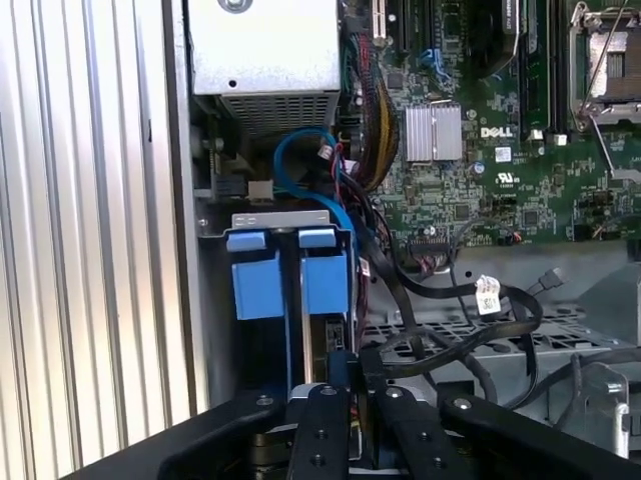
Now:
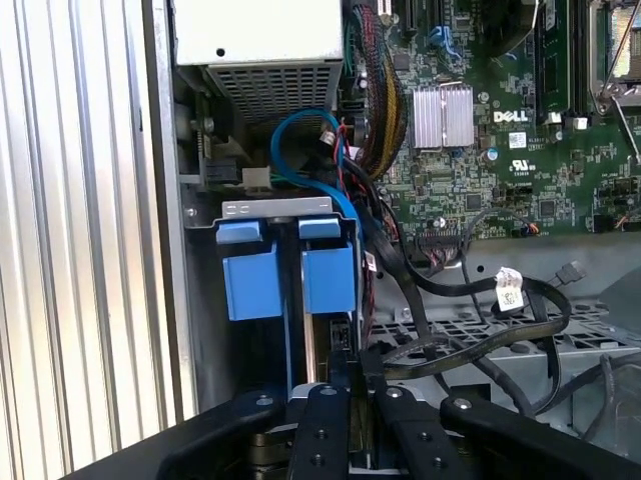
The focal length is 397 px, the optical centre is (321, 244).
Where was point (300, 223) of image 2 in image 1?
[301, 233]
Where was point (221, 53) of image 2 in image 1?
[233, 84]
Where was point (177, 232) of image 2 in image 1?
[193, 241]
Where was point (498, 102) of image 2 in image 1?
[485, 119]
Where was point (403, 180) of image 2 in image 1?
[395, 191]
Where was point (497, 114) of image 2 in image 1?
[484, 130]
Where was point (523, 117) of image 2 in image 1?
[508, 133]
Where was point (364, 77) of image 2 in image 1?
[359, 95]
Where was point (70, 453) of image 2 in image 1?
[79, 448]
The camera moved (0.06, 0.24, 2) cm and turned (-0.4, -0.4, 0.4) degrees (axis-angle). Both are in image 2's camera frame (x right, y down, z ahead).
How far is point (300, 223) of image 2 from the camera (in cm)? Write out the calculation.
In image 1: (301, 233)
Lens distortion: small
Corrected for the turn = (301, 233) rotated by (0.4, 0.4, -0.4) degrees = (304, 230)
Disparity in y = 230 - 223 = 7 px, too small to triangulate
Depth: about 15.9 cm
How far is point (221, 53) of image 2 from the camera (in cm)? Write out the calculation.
In image 1: (233, 84)
Lens distortion: small
Corrected for the turn = (233, 84) rotated by (0.4, 0.4, -0.4) degrees = (235, 82)
Disparity in y = 82 - 53 = 29 px
Pixels from centre = 82 - 244 = -162 px
Depth = (focal length * move down - pixels from centre * move ahead) / disparity = (397 * 0.24 - (-162) * 2) / 29 = (95.28 - (-324)) / 29 = 419.28 / 29 = 14.5 cm
